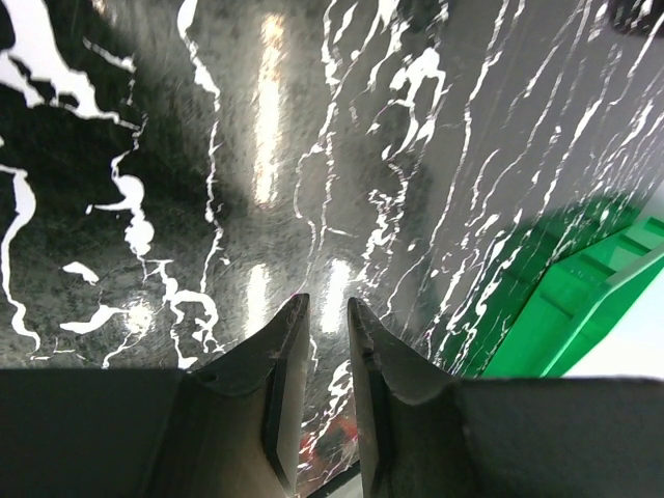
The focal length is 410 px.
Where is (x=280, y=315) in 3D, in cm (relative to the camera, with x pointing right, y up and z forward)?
(-1.5, -1.8, 11.8)

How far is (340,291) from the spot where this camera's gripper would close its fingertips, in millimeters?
67

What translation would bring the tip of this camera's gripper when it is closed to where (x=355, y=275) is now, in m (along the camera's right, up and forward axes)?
(0.013, 0.007, 0.067)

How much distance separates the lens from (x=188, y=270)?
0.15m

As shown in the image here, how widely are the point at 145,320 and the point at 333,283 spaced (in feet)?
0.30

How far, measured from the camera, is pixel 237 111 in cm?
12.3

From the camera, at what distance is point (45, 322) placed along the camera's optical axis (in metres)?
0.12

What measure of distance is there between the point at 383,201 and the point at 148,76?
0.12 m

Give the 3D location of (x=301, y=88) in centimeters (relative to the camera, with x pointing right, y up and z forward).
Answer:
(-1.1, 5.4, 13.2)

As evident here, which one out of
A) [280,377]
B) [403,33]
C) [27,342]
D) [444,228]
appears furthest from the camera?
[444,228]

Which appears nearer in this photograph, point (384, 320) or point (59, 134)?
point (59, 134)

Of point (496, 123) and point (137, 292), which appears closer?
point (137, 292)

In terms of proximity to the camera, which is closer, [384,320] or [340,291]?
[340,291]

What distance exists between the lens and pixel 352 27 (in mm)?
131

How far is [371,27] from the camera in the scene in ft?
0.44

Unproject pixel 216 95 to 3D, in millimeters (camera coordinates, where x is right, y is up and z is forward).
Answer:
(-34, 45, 117)

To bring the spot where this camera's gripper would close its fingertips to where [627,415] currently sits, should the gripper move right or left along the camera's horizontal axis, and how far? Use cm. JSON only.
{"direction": "right", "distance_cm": 2.5}

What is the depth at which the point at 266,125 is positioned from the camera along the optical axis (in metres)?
0.13

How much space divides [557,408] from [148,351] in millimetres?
156

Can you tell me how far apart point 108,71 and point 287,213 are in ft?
0.26

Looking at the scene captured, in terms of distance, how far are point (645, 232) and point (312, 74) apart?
0.61 metres

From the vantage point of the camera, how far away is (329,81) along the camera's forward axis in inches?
5.41

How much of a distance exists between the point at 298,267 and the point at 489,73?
127mm

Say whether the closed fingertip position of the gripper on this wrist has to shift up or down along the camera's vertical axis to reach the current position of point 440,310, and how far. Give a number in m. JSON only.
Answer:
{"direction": "down", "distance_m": 0.027}

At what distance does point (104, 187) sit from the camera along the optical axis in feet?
0.37

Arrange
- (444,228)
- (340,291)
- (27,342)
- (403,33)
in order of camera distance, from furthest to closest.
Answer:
(444,228)
(340,291)
(403,33)
(27,342)

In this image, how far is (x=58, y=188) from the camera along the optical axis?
0.10 meters
